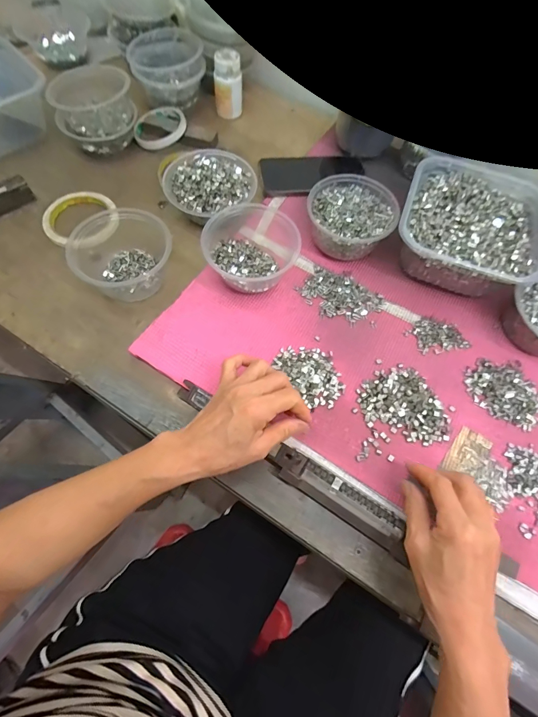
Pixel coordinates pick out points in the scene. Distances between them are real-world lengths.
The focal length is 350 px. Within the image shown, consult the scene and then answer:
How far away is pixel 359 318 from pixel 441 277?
0.113 meters

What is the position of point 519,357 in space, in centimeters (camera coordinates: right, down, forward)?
(31.0, -0.2, 43.8)

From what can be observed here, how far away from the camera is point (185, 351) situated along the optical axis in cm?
41.5

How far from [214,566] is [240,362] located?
0.361 meters

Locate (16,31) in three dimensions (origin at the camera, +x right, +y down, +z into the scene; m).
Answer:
(-0.421, -0.545, 0.590)

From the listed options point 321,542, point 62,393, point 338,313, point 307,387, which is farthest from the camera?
point 62,393

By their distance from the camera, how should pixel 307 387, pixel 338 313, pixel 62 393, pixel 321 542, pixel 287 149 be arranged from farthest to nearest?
pixel 62 393 > pixel 287 149 > pixel 338 313 > pixel 307 387 > pixel 321 542

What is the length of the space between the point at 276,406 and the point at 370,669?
35.4 cm

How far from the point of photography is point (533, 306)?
0.414 m

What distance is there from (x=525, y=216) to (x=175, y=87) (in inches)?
21.81

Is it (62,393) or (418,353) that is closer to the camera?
(418,353)

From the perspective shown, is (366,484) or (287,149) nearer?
(366,484)

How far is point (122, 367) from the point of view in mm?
417

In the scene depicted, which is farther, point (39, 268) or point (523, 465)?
point (39, 268)

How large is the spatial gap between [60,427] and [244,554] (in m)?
0.768

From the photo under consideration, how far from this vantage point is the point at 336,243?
0.448 m

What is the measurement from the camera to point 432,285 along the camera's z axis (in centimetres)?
47.1

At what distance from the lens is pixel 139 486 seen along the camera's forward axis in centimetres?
30.0

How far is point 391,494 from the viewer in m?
0.363

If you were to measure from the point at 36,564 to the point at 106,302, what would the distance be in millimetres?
285

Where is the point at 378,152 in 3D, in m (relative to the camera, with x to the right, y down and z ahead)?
(0.172, -0.325, 0.558)

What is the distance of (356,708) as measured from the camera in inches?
15.86

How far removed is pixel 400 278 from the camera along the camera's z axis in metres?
0.477
